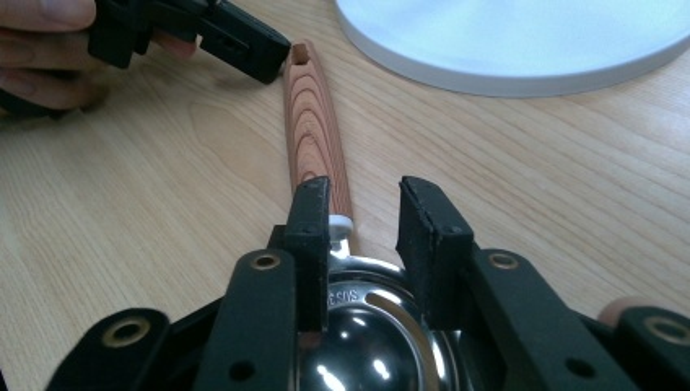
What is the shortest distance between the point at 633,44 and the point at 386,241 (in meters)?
0.143

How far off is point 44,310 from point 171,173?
0.075 m

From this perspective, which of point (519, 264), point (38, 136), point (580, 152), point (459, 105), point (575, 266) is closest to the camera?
point (519, 264)

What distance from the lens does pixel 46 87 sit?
0.177 metres

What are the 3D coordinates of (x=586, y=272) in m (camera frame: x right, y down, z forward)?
(0.083, 0.026, 0.120)

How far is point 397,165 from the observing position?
15.5 centimetres

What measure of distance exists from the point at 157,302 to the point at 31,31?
13.3 cm

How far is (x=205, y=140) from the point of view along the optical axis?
0.590 feet

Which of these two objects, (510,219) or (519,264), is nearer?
(519,264)

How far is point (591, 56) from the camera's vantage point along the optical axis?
0.157m

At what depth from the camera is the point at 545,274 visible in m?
0.121

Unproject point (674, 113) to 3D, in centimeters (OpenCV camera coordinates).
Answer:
(13.9, -3.4, 14.7)

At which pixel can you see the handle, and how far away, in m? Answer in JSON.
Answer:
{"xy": [314, 123], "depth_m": 0.156}

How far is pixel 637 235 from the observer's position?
0.124 meters

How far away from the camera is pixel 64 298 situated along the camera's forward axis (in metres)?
0.145

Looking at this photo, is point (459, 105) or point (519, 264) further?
point (459, 105)

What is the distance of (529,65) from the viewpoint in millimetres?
159

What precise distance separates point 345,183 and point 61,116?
0.184 m
